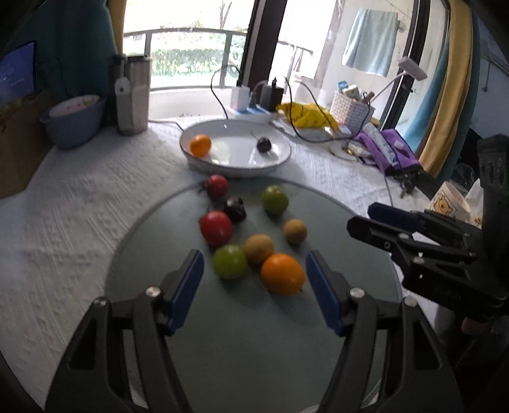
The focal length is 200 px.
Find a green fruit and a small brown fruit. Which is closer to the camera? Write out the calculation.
Green fruit: pixel (230, 264), depth ≈ 14.8 cm
Small brown fruit: pixel (296, 231), depth ≈ 18.8 cm
Compare the depths: 14.8 < 18.8
Closer to the camera: green fruit
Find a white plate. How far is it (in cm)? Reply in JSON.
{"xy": [234, 155], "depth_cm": 30.2}
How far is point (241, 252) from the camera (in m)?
0.154
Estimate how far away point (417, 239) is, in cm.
23.7
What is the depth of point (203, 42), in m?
1.288
